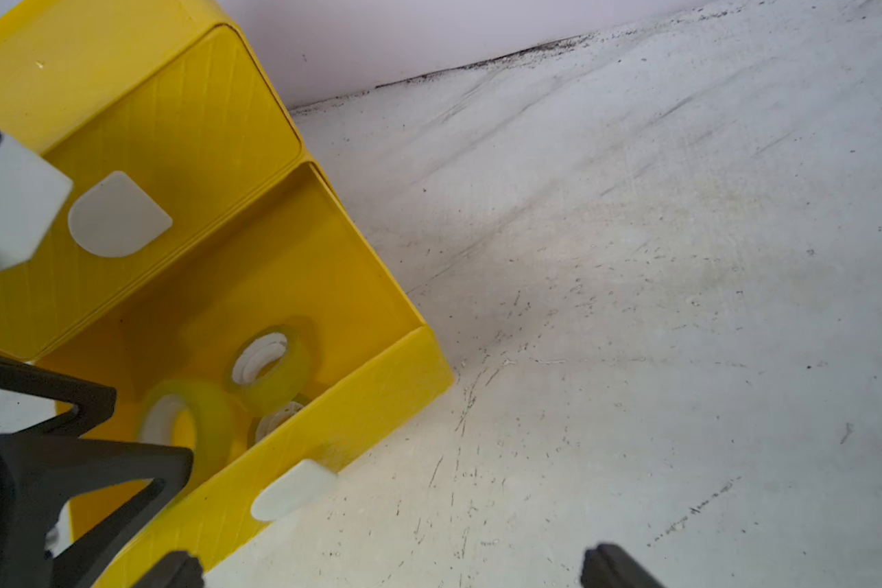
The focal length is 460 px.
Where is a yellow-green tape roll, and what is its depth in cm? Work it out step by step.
Position in the image: (264, 388)
Endpoints: (237, 396), (304, 344)
Size in the image = √((304 − 237)² + (396 − 344)²) = 85 px
Actual size ≈ 4.4 cm
Distance from the camera = focal length × actual size ÷ size in the image = 460 × 4.4 ÷ 85 = 23.8 cm
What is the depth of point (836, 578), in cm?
21.7
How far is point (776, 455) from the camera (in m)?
0.24
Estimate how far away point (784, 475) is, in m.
0.24
